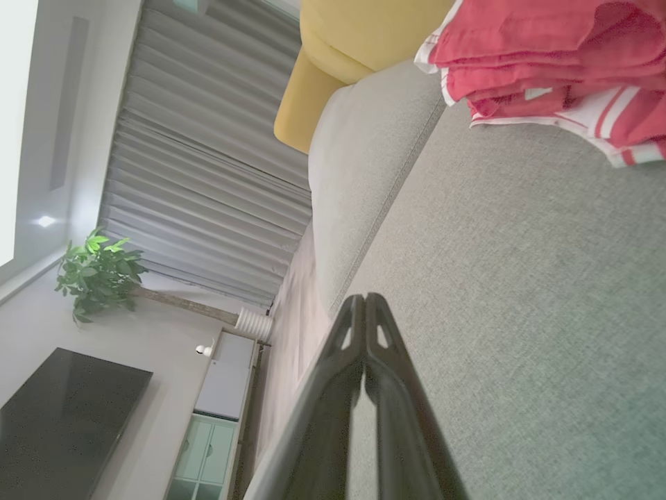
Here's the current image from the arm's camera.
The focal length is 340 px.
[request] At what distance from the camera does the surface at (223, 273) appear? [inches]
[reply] Around 165.7 inches
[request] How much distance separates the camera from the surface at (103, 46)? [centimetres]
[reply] Around 319.9 centimetres
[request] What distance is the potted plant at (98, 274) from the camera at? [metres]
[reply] Around 3.136 metres
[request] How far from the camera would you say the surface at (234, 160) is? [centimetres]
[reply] Around 373.1 centimetres
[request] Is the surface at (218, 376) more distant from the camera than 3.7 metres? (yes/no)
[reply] No
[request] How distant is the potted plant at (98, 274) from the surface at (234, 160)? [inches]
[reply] Around 65.5 inches
